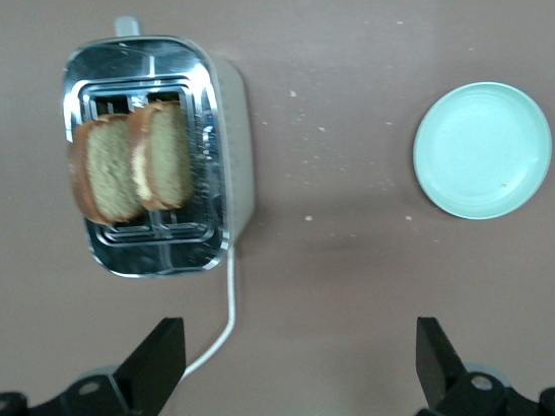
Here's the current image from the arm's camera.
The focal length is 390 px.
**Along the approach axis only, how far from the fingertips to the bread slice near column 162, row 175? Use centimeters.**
About 21.1 centimeters.

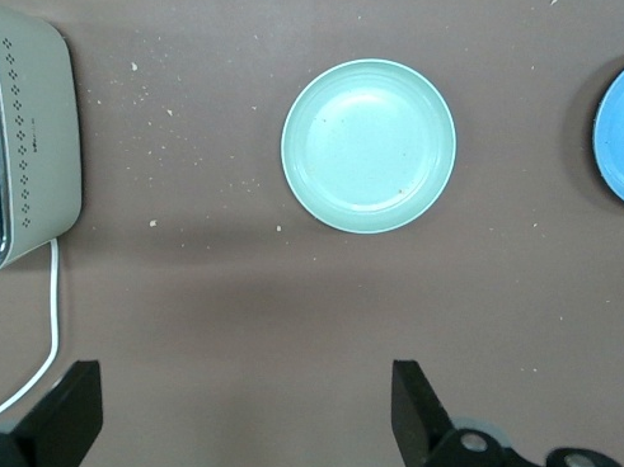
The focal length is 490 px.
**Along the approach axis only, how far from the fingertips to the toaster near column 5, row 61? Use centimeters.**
About 26.2 centimeters.

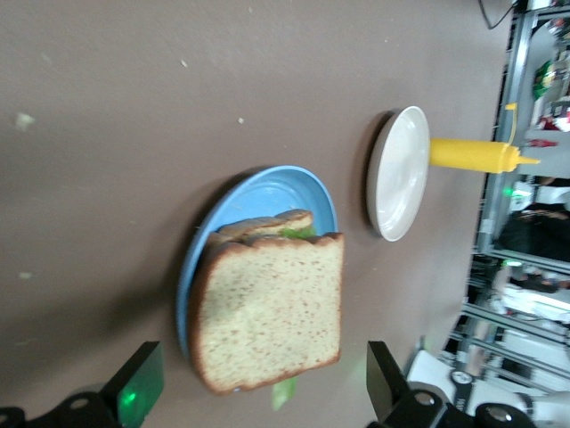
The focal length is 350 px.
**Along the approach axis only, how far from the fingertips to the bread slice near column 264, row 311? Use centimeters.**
About 10.0 centimeters.

